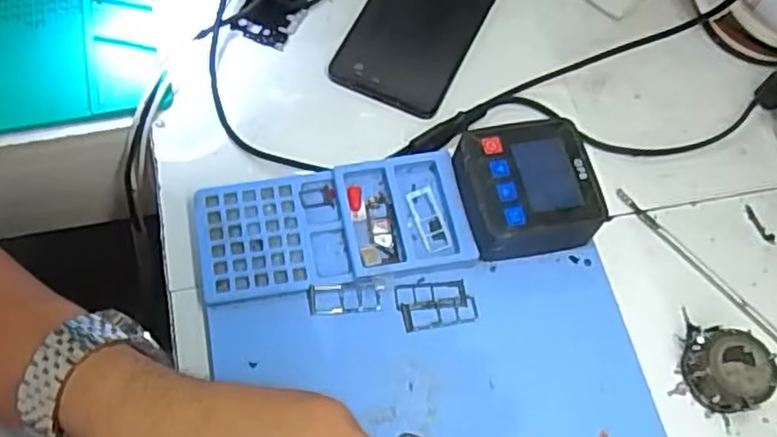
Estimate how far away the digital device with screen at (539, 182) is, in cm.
38.5
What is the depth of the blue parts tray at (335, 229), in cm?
38.3
